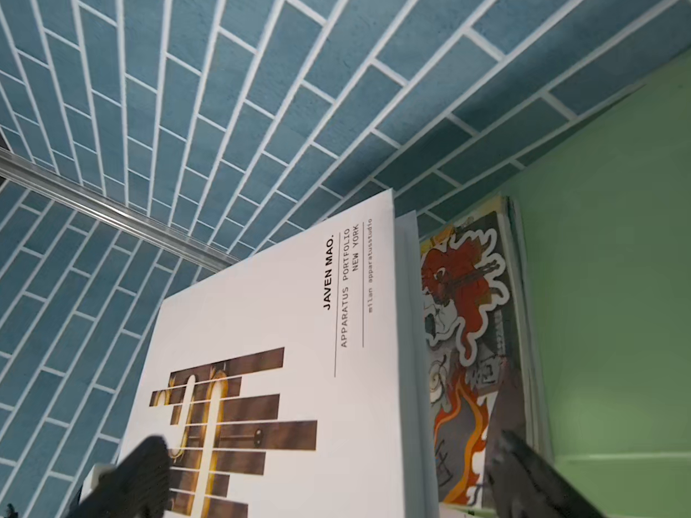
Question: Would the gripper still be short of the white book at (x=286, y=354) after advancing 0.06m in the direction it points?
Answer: yes

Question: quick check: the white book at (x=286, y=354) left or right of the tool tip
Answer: Left, I think.

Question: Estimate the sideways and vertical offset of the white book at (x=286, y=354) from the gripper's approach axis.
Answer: It's 0.020m left and 0.075m down.

